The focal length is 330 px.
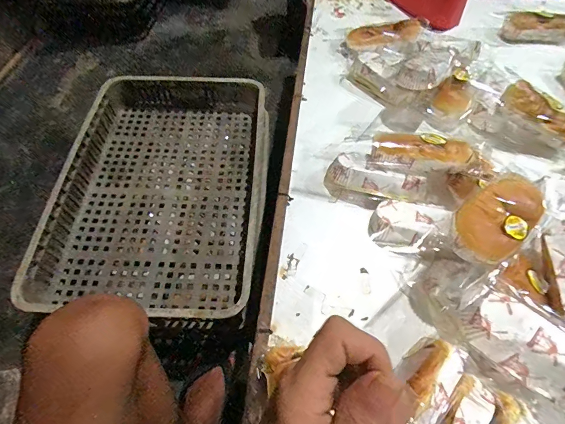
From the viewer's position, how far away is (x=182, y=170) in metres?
0.810

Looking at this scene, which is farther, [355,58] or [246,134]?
[246,134]

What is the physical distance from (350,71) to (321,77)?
0.194ft

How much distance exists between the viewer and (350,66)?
2.282 feet

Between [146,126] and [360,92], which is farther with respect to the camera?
[146,126]

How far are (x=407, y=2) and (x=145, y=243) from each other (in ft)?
2.815

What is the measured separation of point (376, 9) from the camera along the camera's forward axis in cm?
84.6

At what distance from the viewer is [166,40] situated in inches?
44.38

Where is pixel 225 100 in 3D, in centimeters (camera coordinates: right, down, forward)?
(-15.7, -30.3, 90.5)

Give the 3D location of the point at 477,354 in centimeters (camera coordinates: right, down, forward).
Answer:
(23.3, 17.0, 40.9)

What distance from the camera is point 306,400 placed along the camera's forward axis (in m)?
0.166

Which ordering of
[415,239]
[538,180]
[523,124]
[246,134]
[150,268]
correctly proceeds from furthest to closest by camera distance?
[246,134], [150,268], [523,124], [538,180], [415,239]

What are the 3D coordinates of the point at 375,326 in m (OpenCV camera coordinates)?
(0.122, 0.151, 0.447)

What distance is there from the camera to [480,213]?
0.403m

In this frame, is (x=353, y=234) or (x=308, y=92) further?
(x=308, y=92)

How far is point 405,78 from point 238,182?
410 millimetres

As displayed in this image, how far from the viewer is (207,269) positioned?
2.247 ft

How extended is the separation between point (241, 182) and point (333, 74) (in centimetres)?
31.1

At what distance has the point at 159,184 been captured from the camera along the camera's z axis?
2.572 ft

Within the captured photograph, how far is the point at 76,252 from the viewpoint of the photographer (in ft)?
2.289

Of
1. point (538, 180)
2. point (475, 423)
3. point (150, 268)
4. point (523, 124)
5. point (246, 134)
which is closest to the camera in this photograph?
point (475, 423)

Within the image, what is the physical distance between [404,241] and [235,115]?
59.2cm

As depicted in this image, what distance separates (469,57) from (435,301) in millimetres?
508
